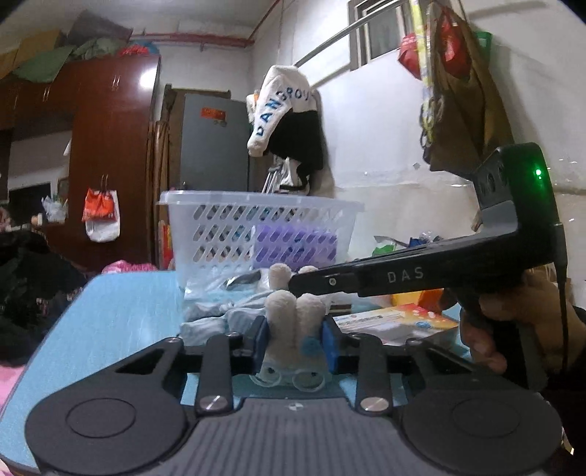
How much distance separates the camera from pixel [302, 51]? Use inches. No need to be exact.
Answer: 65
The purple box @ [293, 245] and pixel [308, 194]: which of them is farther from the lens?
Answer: pixel [308, 194]
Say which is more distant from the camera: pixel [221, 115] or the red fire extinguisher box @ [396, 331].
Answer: not in this picture
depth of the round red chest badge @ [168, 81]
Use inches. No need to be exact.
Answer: round red chest badge not visible
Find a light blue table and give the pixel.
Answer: [121, 315]
